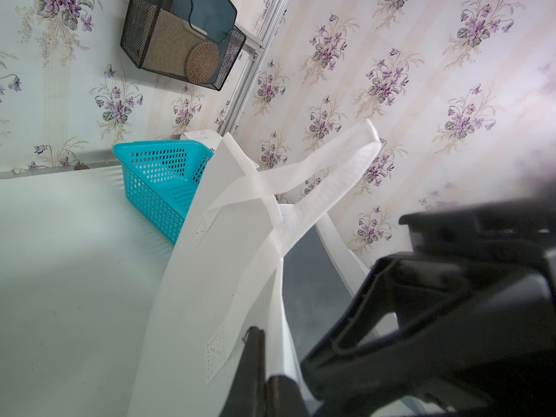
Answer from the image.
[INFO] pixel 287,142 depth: 0.872 m
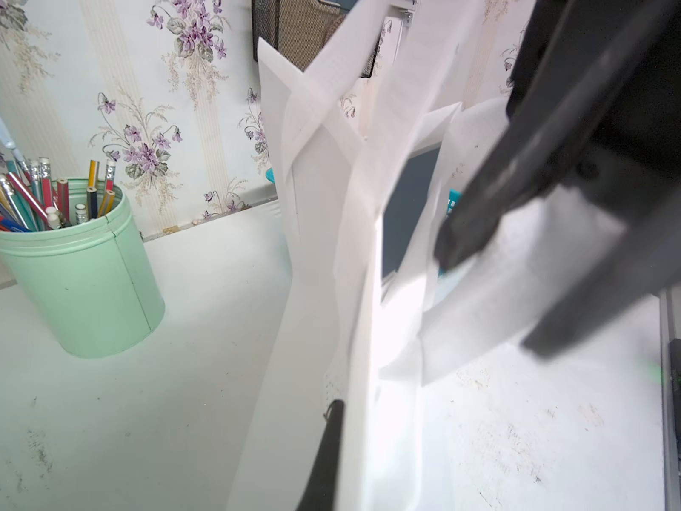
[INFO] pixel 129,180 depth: 0.487 m
